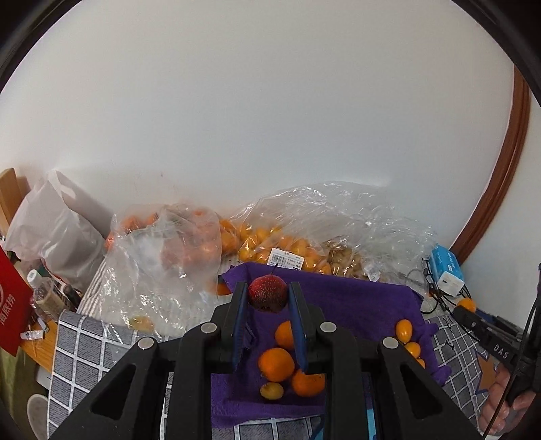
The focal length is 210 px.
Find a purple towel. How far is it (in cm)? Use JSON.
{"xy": [367, 307], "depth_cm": 32.2}
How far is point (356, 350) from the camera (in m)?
0.06
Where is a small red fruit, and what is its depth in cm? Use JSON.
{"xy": [267, 290], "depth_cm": 11.3}
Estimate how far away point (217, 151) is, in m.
0.34
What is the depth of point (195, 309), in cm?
24.5
